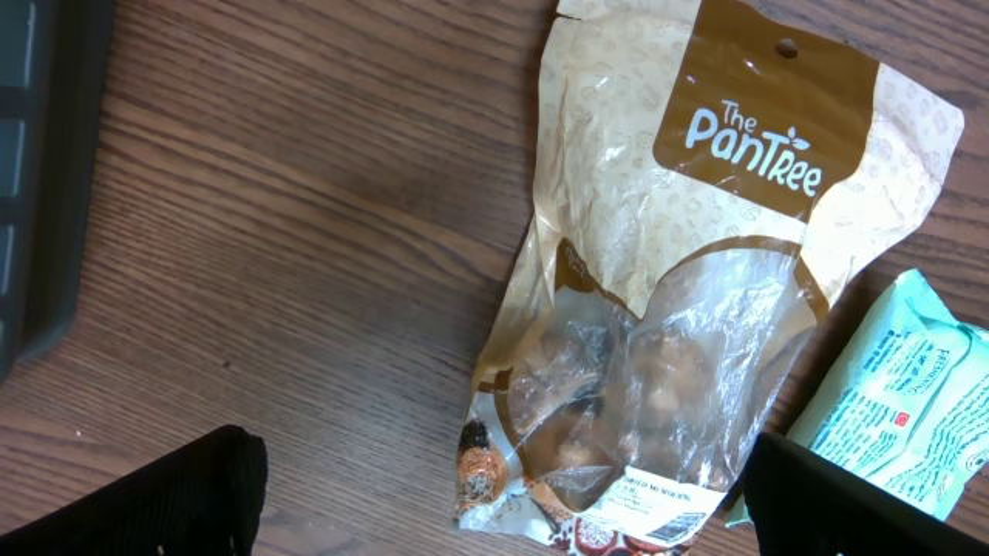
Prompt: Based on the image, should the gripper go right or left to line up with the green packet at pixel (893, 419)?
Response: Right.

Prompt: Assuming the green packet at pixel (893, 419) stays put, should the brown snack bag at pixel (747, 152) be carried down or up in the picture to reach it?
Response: Down.

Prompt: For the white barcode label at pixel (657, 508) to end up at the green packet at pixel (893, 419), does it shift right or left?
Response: Right.

